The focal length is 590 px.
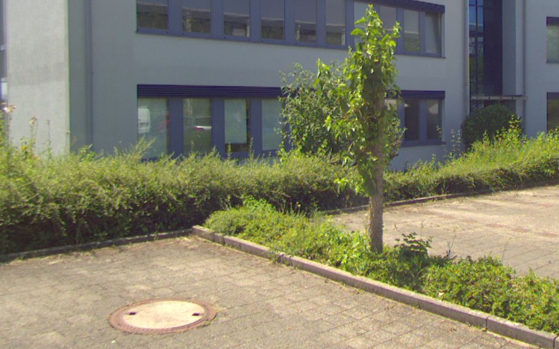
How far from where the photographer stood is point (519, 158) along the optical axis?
12.0 m

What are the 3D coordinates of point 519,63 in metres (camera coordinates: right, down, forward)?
(10.24, -4.50, 24.07)

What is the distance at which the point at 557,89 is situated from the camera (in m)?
24.6

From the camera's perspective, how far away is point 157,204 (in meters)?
7.31

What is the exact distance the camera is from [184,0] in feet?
52.5

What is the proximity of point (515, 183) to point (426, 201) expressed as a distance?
3274 millimetres

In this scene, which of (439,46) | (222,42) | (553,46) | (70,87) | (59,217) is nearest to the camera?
(59,217)

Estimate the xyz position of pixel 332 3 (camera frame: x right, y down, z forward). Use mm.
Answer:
(1739, -5366, 18991)

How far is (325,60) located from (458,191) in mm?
6391

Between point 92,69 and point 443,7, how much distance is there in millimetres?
13441

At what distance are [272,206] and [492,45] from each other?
70.7 feet

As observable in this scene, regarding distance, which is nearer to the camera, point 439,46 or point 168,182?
point 168,182

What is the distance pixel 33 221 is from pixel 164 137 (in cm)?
955

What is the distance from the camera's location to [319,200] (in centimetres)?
904

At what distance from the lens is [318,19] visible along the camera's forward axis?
18.5 meters

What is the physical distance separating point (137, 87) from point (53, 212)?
9.14m

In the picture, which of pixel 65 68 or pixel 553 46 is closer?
pixel 65 68

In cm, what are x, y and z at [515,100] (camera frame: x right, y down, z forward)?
(1016, -304, 2449)

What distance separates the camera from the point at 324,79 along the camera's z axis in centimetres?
517

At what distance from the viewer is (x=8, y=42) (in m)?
18.4

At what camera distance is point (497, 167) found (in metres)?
11.9

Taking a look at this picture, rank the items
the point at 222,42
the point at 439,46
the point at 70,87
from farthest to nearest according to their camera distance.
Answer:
1. the point at 439,46
2. the point at 222,42
3. the point at 70,87

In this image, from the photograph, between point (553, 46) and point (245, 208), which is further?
point (553, 46)
